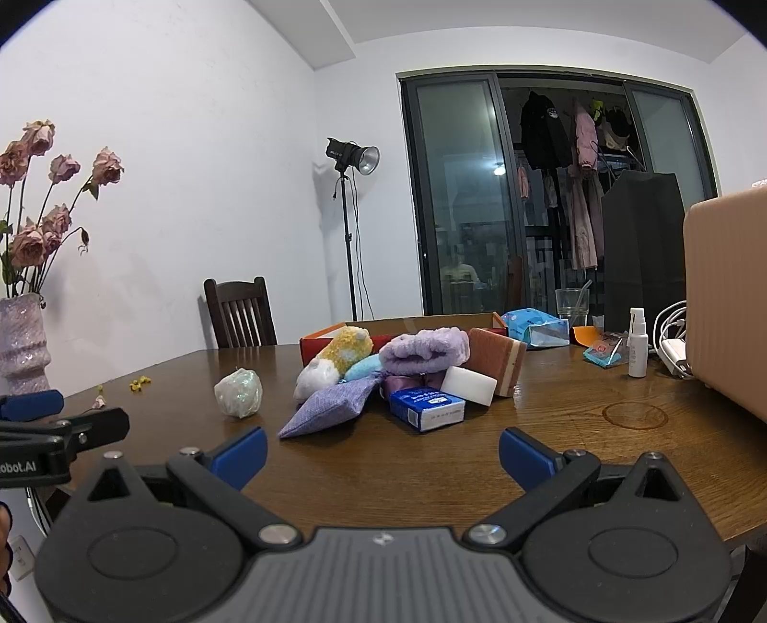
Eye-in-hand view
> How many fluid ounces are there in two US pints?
32 fluid ounces
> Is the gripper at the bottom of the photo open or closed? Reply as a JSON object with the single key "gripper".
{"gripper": "open"}
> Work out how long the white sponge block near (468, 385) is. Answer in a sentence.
My estimate is 0.056 m.
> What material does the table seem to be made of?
Wood
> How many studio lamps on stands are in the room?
Just one
